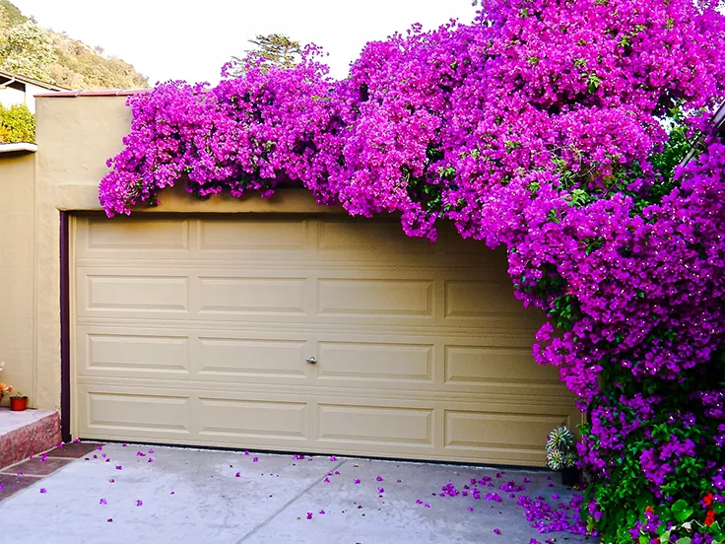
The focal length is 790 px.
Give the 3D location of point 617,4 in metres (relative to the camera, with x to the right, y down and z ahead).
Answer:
(1.62, -1.70, 4.97)

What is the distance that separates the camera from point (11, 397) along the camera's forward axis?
6.94 metres

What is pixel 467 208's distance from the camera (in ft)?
16.8

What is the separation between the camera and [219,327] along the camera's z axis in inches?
265

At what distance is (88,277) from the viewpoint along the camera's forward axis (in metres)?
7.00

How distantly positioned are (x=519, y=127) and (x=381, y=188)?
1.02 m

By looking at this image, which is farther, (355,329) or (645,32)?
(355,329)

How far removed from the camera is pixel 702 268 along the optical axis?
368cm

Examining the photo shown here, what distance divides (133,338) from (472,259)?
9.76 feet

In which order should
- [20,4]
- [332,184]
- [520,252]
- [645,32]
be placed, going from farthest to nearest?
[20,4] → [332,184] → [645,32] → [520,252]

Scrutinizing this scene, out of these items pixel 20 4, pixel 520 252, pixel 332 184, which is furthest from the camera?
pixel 20 4

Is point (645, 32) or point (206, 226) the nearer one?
point (645, 32)

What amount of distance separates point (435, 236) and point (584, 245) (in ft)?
6.27

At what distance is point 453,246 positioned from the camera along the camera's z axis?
6271mm

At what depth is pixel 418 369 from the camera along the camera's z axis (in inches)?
250

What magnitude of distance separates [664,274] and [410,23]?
2.91 m

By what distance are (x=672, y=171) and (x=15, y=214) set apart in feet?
17.5

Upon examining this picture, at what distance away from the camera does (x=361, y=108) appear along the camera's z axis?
5.76 meters

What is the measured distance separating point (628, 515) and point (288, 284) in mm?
3499

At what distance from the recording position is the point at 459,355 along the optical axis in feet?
20.6

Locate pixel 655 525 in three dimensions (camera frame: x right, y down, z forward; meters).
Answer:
(1.40, 1.21, 3.72)

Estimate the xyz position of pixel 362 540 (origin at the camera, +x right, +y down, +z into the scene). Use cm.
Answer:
(0, 157, 467)

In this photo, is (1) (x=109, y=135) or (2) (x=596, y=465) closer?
(2) (x=596, y=465)
